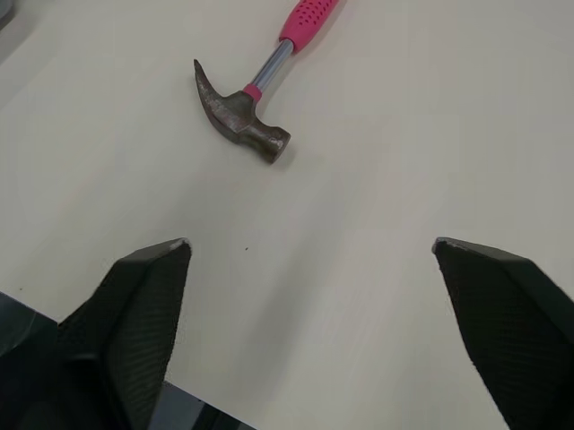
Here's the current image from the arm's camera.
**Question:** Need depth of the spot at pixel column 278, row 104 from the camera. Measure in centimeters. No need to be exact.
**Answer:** 22 centimeters, roughly.

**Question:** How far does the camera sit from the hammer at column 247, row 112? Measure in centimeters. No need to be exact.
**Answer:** Depth: 20 centimeters.

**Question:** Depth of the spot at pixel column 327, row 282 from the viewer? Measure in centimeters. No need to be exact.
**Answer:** About 20 centimeters from the camera.

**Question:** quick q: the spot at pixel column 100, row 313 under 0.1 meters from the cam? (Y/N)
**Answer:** Y

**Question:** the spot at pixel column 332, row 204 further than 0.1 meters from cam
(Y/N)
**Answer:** Y

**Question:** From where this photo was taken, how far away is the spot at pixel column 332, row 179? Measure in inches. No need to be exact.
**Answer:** Roughly 8 inches from the viewpoint.

